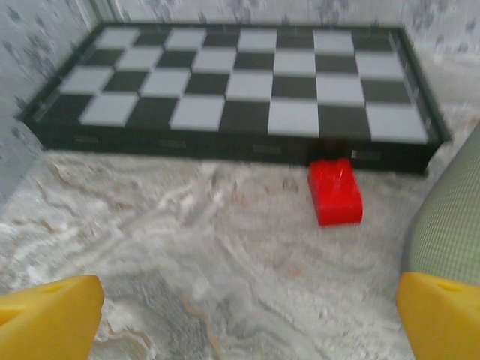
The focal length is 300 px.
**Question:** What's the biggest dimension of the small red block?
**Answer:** Somewhere around 53 mm.

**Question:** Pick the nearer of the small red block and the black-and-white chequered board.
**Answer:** The small red block sits closer.

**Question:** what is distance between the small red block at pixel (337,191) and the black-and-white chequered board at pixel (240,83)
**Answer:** Best guess: 131 mm.

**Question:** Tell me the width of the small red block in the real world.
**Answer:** The small red block: about 35 mm.

